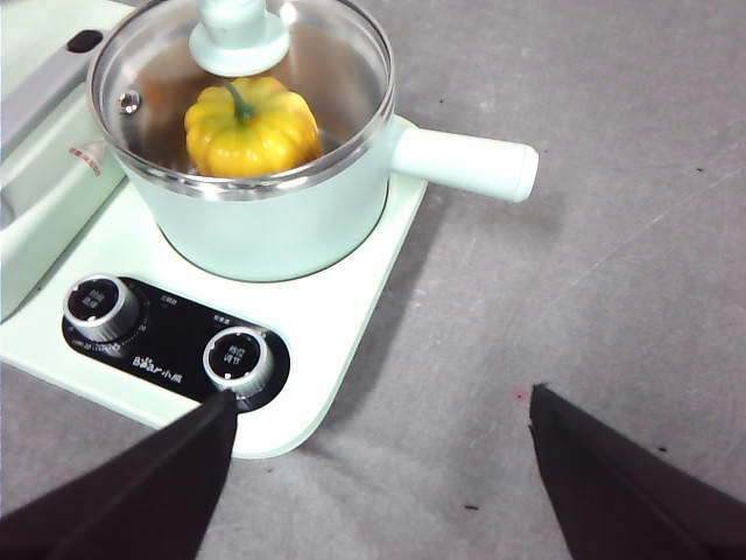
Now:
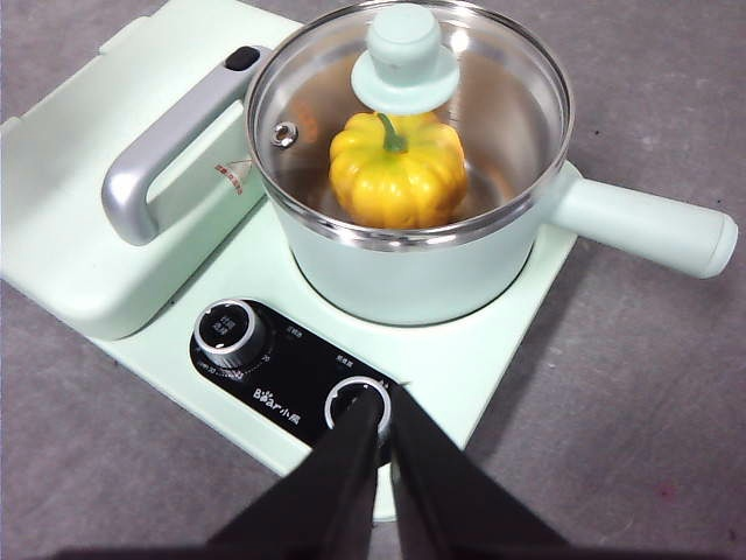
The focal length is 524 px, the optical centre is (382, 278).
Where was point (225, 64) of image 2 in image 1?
[67, 47]
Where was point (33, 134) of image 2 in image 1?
out of view
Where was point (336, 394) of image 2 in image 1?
[213, 346]
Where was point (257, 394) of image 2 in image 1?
[136, 362]
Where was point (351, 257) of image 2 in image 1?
[214, 212]
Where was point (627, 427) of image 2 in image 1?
[485, 347]
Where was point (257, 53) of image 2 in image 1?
[99, 35]
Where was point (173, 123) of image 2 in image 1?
[16, 105]
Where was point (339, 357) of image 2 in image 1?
[216, 317]
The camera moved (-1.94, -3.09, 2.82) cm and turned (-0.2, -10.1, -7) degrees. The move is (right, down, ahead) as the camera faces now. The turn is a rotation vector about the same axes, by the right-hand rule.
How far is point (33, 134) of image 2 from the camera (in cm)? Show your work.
Same point in image 1: out of view, so can't triangulate
Estimated depth: about 34.6 cm
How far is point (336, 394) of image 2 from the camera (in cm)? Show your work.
Same point in image 1: (213, 346)
Lens distortion: small
With the camera's turn undone = (213, 346) rotated by (0.2, 10.1, 7) degrees = (304, 327)
Disparity in y = 327 - 394 = -67 px
Pixels from centre = 327 - 278 = 49 px
Depth = (focal length * move down - pixels from centre * move ahead) / disparity = (524 * (-3.09) - 49 * 2.82) / (-67) = (-1619.16 - 138.18) / (-67) = -1757.34 / (-67) = 26.2 cm
